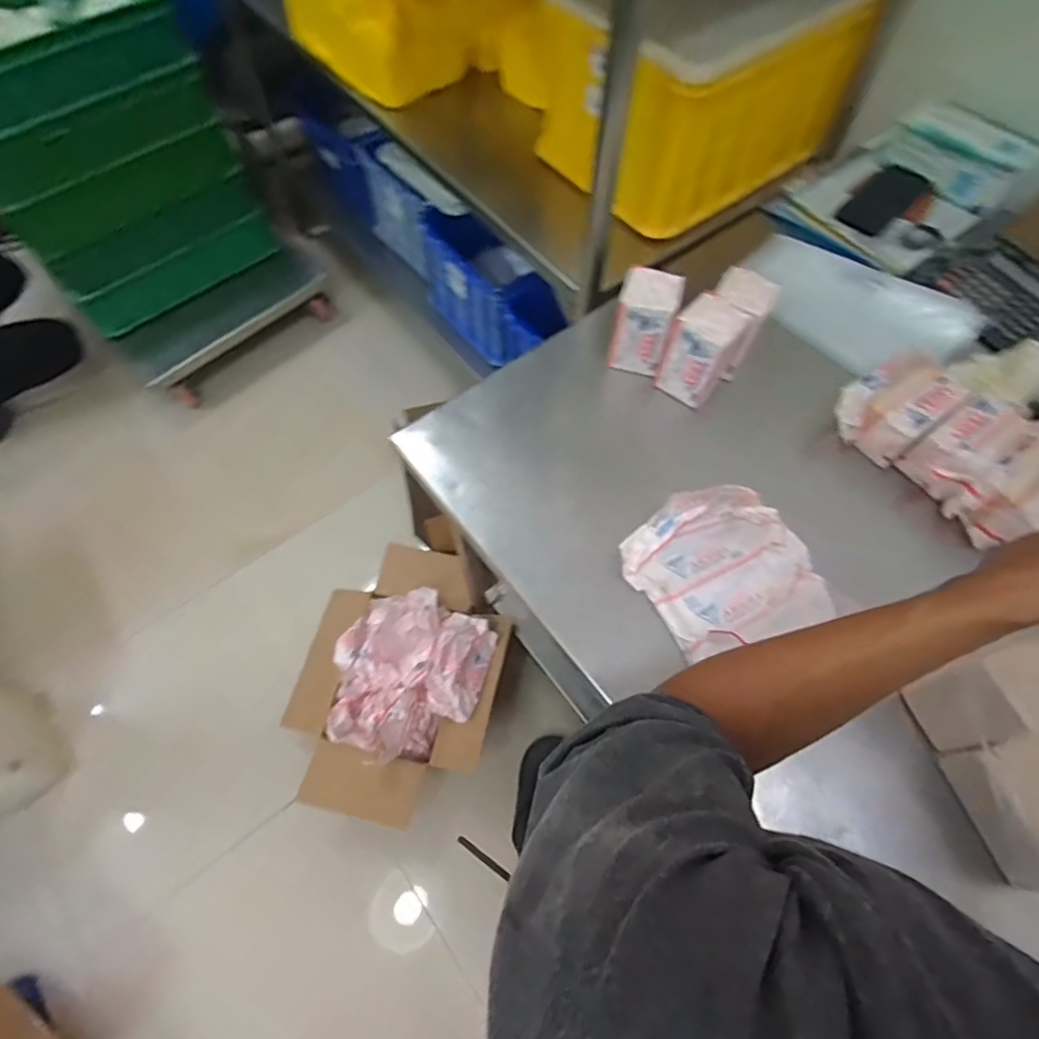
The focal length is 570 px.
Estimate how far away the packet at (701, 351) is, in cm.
72.1
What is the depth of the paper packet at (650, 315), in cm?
73.2
